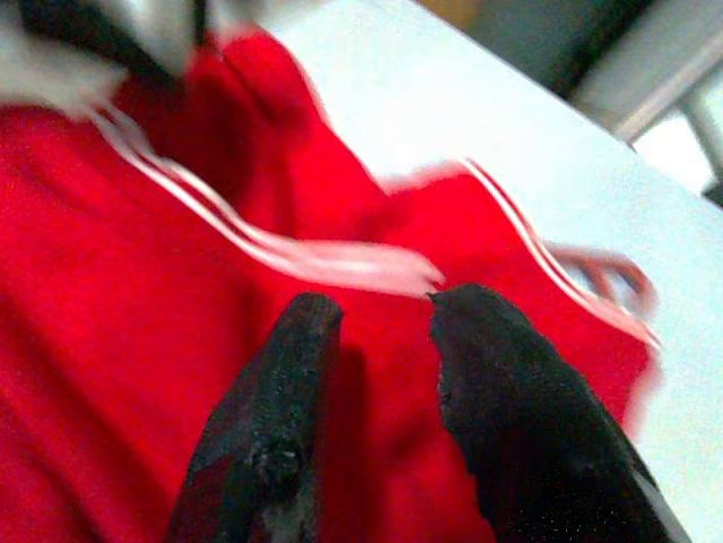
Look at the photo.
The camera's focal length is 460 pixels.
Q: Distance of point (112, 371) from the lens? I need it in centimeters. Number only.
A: 10.0
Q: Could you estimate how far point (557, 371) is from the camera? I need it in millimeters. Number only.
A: 68
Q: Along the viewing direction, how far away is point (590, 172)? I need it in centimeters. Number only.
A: 23.8
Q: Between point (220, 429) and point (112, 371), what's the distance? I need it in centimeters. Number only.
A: 5.1
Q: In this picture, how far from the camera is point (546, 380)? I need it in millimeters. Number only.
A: 66
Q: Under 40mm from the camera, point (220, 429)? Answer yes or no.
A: no
